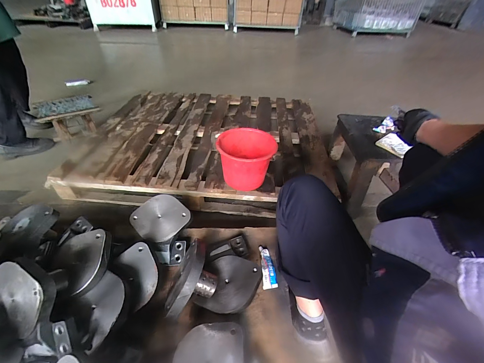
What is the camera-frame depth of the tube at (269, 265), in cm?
64.3
